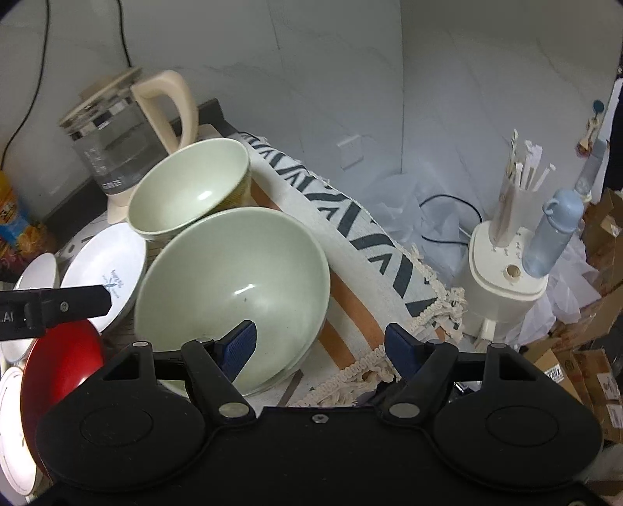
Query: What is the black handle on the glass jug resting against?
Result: The jug's handle is cream, not black.
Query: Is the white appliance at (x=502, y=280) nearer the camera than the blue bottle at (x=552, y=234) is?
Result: No
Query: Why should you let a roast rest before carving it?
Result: So it keeps more of its juices.
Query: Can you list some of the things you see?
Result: Bowls, plates, a glass jug, a patterned cloth, a bottle, cotton swabs and cardboard boxes.
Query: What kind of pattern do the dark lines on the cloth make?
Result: Zigzag, chevron-like shapes.
